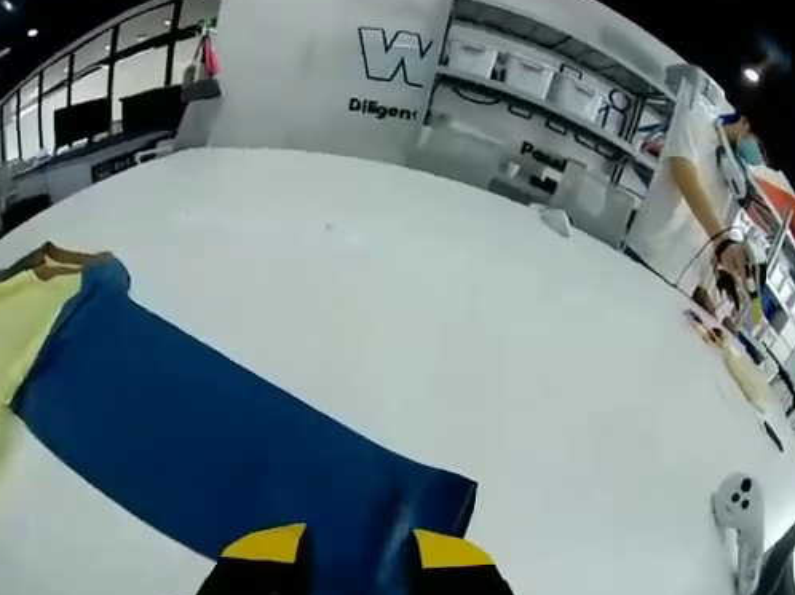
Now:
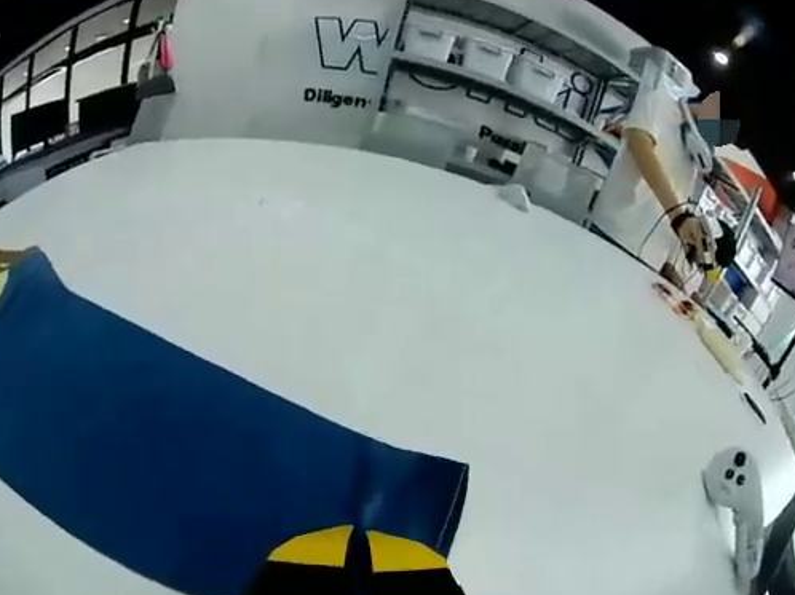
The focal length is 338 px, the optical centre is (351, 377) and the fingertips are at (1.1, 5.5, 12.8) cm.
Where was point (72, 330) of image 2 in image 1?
[141, 341]
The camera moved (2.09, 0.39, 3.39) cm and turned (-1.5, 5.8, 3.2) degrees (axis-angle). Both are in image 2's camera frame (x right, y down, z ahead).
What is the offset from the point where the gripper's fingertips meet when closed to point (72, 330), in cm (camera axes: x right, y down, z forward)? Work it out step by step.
Match in image 1: (141, 341)
Lens distortion: too large to triangulate
Depth ≈ 15.3 cm
Right of the camera ≈ -17.1 cm
Down from the camera ≈ -2.9 cm
Offset = (right, down, depth) - fingertips = (-17.1, -2.9, 15.3) - (1.1, 5.5, 12.8) = (-18.2, -8.4, 2.5) cm
Between the fingers? no
